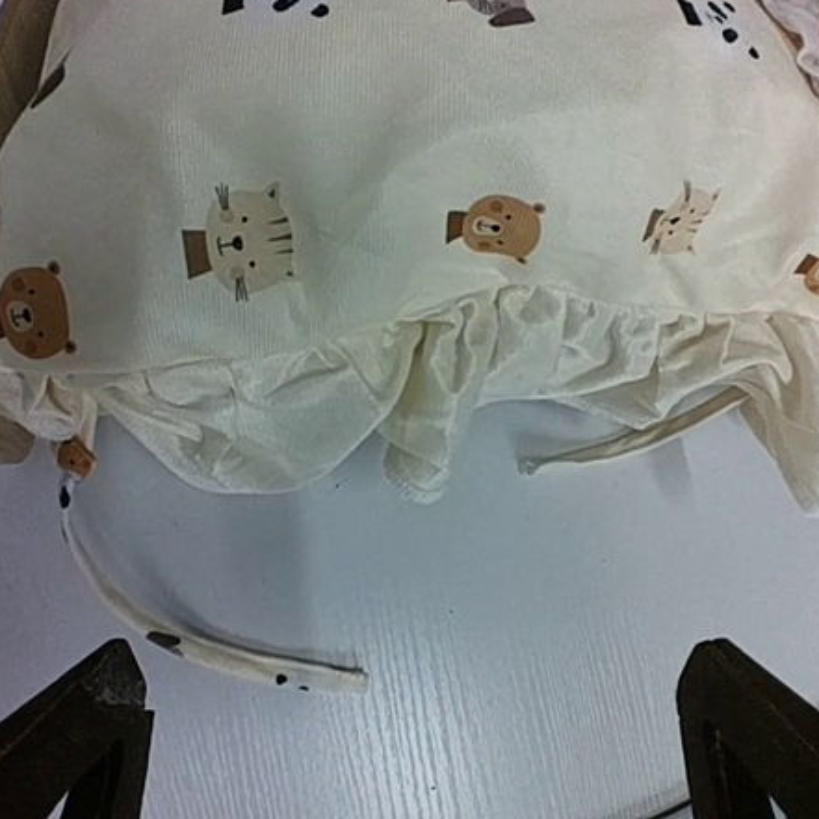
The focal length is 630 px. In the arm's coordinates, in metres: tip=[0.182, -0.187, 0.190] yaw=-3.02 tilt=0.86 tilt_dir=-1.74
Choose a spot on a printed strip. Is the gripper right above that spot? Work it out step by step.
Printed strip: at (199, 643)
Going straight down, the gripper lands at: (291, 629)
Error right in the picture ≈ -0.041 m
Error up in the picture ≈ -0.009 m
Picture right, in the arm's axes = (cos(yaw), sin(yaw)) = (cos(-3.02), sin(-3.02)) = (-0.993, -0.121)
Picture up, in the arm's axes = (-sin(yaw), cos(yaw)) = (0.121, -0.993)
Move = error right · picture right + error up · picture up = -0.041 · (-0.993, -0.121) + (-0.009) · (0.121, -0.993) = (0.040, 0.014) m
Target = tip + move = (0.182, -0.187) + (0.040, 0.014) = (0.222, -0.173) m
Length of the move = √(0.040² + 0.014²) = 0.042 m
Lined up (within 0.02 m)? 0.042 ≥ 0.02, so no
